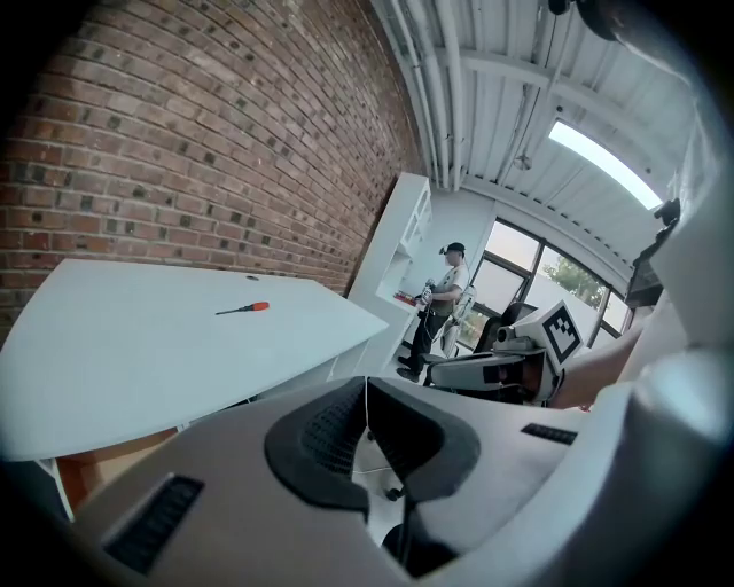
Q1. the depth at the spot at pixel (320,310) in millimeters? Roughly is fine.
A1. About 713 millimeters

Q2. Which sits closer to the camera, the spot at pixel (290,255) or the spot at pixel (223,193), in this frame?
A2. The spot at pixel (223,193)

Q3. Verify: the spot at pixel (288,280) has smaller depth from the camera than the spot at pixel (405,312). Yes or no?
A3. Yes

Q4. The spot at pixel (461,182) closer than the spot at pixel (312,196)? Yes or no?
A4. No

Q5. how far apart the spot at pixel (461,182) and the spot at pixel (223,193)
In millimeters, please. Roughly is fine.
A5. About 3020 millimeters

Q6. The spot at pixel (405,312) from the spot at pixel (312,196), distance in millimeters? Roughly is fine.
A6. About 1112 millimeters

